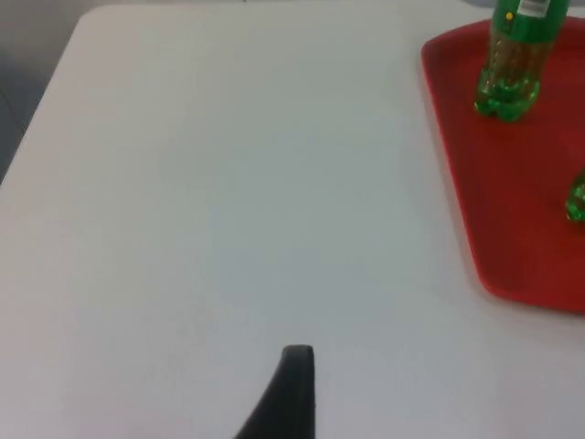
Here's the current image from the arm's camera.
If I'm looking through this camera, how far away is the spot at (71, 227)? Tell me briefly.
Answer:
From the viewpoint of this photo, the spot at (71, 227) is 50.5 cm away.
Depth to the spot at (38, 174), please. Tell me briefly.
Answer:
The spot at (38, 174) sits 55.0 cm from the camera.
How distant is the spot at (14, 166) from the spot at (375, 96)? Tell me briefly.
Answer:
The spot at (14, 166) lies at a distance from the spot at (375, 96) of about 37.6 cm.
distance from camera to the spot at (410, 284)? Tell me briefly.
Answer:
Looking through the camera, the spot at (410, 284) is about 45.3 cm away.
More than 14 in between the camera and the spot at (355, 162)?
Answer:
Yes
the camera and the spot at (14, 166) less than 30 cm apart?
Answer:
No
